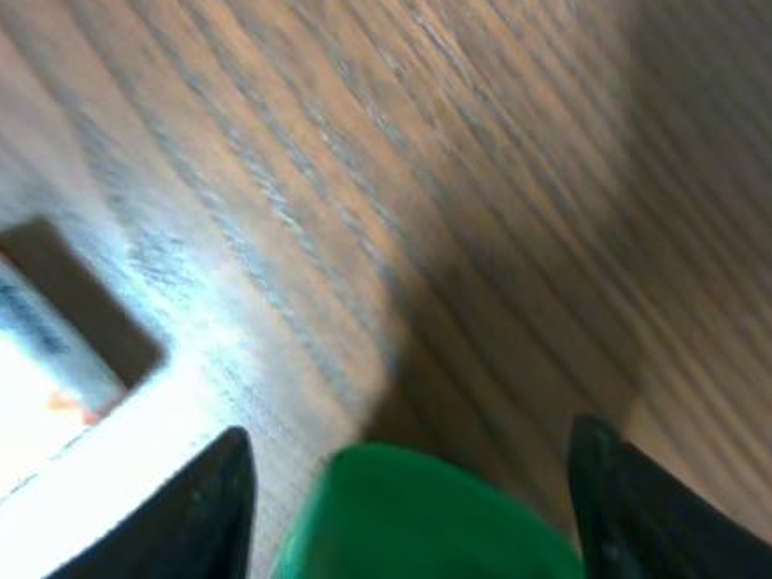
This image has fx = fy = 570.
Q1. I need the approach-axis distance from the fingertips to the green-lidded container @ column 402, row 518.
A. 1.4 centimeters
B. 0.7 centimeters
C. 0.3 centimeters
D. 3.1 centimeters
A1. D

Q2. In this wrist-cam shot, should you move up or down to point straight at the green-lidded container @ column 402, row 518?
A. down
B. up
A2. A

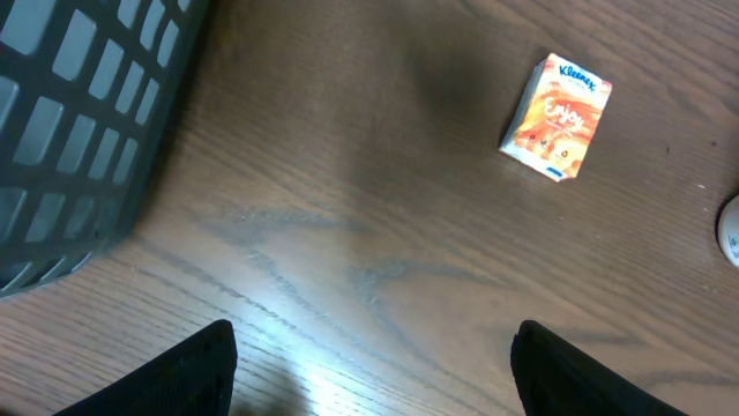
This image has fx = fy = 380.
Q3. I need the approach-axis distance from the fingertips to the orange Kleenex tissue pack @ column 550, row 133.
A. 11.0 centimeters
B. 17.5 centimeters
A3. B

